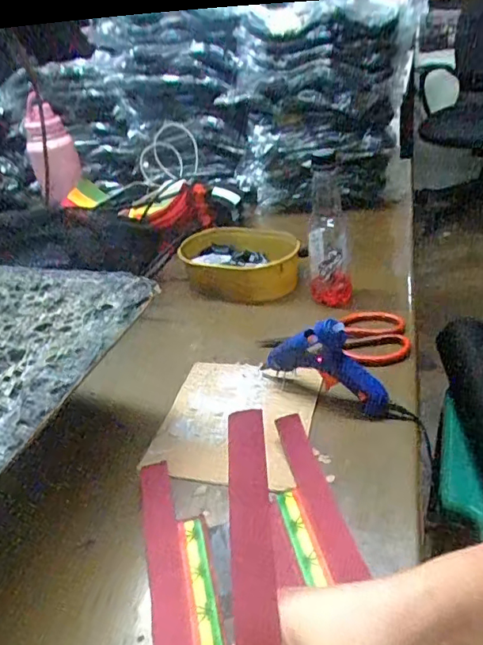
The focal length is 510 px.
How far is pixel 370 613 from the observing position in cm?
28.1

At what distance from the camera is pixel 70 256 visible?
2.490 ft

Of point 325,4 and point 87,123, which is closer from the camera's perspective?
point 325,4

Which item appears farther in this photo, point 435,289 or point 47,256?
point 435,289

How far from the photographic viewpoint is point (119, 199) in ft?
3.572

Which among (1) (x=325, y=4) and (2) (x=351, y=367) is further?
(1) (x=325, y=4)

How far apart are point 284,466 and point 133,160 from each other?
803 millimetres

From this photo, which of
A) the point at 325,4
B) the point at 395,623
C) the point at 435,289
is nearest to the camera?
the point at 395,623

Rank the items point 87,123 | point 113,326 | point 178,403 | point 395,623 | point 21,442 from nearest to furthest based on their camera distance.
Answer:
point 395,623, point 21,442, point 113,326, point 178,403, point 87,123

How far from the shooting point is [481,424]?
0.809m

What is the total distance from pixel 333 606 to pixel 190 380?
0.344 meters

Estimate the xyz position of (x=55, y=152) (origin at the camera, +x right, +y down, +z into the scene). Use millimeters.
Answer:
(-337, -306, 927)

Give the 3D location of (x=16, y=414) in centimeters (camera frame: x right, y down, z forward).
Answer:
(-16.6, 6.8, 37.9)

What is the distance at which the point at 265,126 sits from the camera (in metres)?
0.912

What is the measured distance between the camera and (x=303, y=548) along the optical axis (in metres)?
0.399

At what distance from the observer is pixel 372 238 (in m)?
0.881

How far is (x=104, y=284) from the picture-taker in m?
0.508

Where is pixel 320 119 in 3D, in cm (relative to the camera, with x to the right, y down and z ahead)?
(13.4, -34.6, 87.6)

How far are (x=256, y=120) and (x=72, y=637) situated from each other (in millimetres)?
820

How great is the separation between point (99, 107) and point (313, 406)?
2.645 feet

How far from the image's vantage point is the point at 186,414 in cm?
55.1

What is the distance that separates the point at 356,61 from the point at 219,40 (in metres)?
0.243

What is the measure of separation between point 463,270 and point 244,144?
138.3 centimetres
